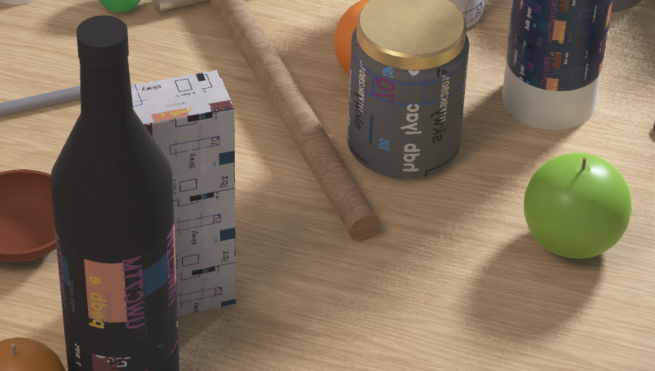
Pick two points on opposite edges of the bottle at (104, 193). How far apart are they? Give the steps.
Real size ≈ 7.4 cm
Opposite edges: (51, 196), (172, 191)
Apparent size = sqrt((172 - 51)^2 + (196 - 191)^2) = 121 px
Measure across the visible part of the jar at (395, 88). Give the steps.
Real size ≈ 8.6 cm
Opposite edges: (349, 86), (464, 91)
Apparent size = sqrt((464 - 349)^2 + (91 - 86)^2) = 115 px
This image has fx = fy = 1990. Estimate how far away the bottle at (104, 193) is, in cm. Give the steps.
Depth = focal length * real size / apparent size = 1990 * 7.4 / 121 = 121.7 cm
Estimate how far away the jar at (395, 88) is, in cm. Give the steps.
Depth = focal length * real size / apparent size = 1990 * 8.6 / 115 = 148.8 cm
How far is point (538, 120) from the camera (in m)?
1.565
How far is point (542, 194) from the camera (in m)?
1.427
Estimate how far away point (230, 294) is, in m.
1.412
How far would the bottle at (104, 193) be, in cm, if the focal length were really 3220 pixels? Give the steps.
Depth = focal length * real size / apparent size = 3220 * 7.4 / 121 = 196.9 cm
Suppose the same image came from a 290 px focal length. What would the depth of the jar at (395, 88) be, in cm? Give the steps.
Depth = focal length * real size / apparent size = 290 * 8.6 / 115 = 21.7 cm
